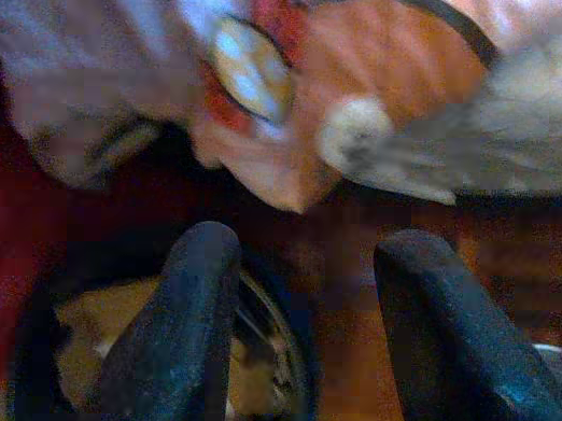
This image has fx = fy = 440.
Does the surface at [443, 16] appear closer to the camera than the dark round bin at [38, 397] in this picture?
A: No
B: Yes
B

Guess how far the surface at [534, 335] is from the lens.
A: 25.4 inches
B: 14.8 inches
A

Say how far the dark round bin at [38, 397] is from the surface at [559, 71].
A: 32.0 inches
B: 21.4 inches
B

